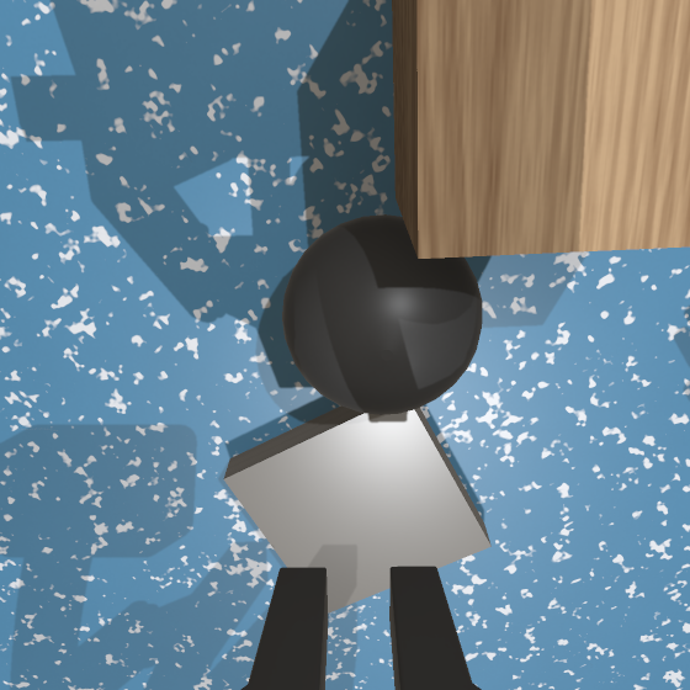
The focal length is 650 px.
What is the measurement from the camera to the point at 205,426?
164 mm

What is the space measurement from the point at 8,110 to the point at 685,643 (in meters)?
0.226

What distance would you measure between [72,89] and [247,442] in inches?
3.52

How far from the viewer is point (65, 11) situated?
0.128m

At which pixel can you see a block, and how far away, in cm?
[541, 125], 8.7 cm

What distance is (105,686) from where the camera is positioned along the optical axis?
0.199 meters

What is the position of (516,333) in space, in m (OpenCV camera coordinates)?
(0.041, -0.003, 0.153)

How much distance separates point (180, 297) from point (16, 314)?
3.9cm

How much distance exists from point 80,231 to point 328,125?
6.0 cm

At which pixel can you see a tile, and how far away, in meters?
(357, 499), 0.161 meters

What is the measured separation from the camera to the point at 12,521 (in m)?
0.175

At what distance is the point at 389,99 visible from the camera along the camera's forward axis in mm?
134

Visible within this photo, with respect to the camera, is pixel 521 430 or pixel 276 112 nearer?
pixel 276 112

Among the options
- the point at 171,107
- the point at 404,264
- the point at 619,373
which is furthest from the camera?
the point at 619,373

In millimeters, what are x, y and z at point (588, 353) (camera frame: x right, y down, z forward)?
(58, 2, 155)

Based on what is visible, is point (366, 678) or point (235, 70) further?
point (366, 678)

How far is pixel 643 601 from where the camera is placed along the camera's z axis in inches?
7.28

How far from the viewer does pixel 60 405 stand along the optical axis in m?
0.162

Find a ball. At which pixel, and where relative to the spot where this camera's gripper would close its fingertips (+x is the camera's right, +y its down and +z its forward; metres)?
[380, 318], offset (0.003, -0.051, -0.010)

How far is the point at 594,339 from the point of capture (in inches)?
6.06
